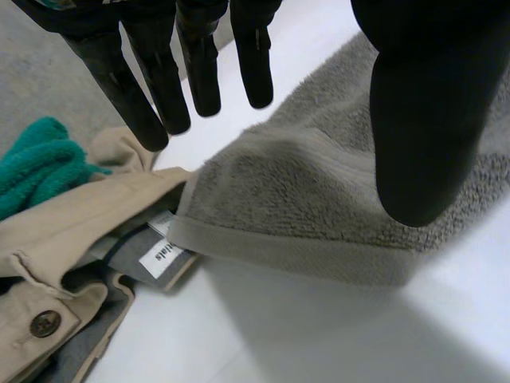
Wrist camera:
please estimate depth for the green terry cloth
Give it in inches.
Looks like 10.7 inches.

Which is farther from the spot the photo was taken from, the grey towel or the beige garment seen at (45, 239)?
The beige garment is further.

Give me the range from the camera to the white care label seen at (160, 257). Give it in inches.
The white care label seen at (160, 257) sits about 8.1 inches away.

